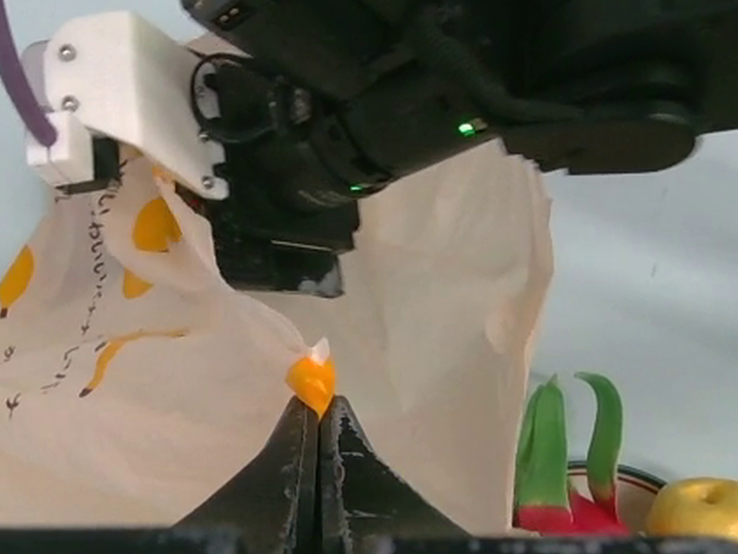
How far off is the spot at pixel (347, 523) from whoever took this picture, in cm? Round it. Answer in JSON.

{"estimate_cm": 8}

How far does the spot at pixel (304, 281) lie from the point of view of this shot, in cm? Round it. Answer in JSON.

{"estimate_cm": 34}

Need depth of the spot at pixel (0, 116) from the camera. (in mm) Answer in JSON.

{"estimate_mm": 506}

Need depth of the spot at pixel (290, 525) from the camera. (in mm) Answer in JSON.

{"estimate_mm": 78}

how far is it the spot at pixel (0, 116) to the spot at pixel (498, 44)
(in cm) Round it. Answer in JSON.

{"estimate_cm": 43}

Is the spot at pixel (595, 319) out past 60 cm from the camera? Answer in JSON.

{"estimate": false}

